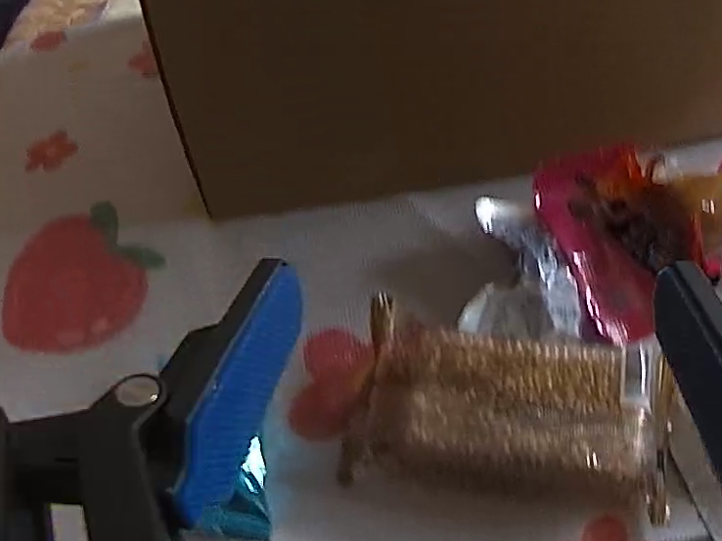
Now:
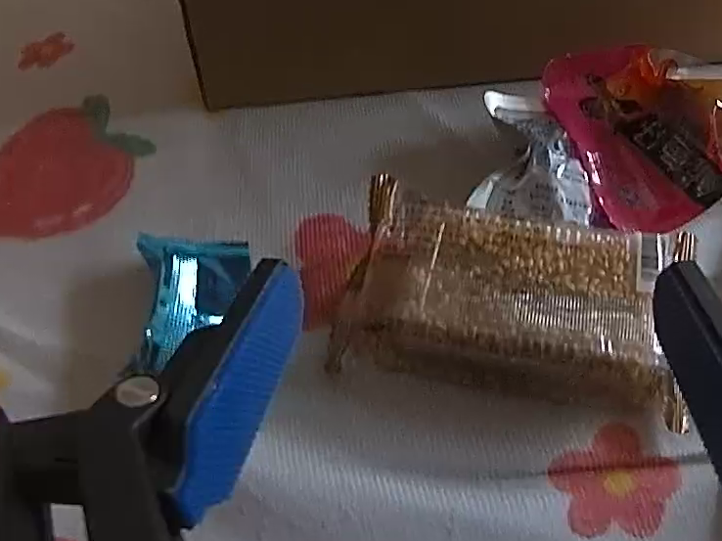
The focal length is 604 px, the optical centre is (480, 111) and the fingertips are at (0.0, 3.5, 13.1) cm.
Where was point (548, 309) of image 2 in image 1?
[538, 425]
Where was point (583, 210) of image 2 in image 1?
[572, 319]
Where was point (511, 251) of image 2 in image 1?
[503, 373]
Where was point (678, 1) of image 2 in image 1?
[667, 87]
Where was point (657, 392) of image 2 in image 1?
[641, 491]
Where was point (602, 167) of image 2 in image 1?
[590, 274]
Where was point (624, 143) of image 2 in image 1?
[612, 246]
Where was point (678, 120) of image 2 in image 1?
[664, 222]
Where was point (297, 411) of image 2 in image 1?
[317, 515]
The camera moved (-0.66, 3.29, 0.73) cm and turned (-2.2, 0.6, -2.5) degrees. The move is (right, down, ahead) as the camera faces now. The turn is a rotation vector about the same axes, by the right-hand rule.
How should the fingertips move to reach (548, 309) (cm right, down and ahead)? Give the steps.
Match in image 1: (538, 425)
Lens distortion: too large to triangulate
Depth by eye ≈ 15.0 cm
Right of the camera ≈ 1.8 cm
Down from the camera ≈ 5.1 cm
Offset = (right, down, depth) − fingertips = (1.8, 5.1, 15.0) − (0.0, 3.5, 13.1) = (1.8, 1.6, 1.9) cm
Between the fingers? no
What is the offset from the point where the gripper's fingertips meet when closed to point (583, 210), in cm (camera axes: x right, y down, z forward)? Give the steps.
Match in image 1: (572, 319)
Lens distortion: too large to triangulate
Depth by eye ≈ 19.2 cm
Right of the camera = (x − centre x) × depth / focal length = (583 − 480) × 19.2 / 604 = 3.3 cm
Down from the camera = (y − centre y) × depth / focal length = (210 − 111) × 19.2 / 604 = 3.1 cm
Offset = (right, down, depth) − fingertips = (3.3, 3.1, 19.2) − (0.0, 3.5, 13.1) = (3.3, -0.4, 6.1) cm
Between the fingers? no
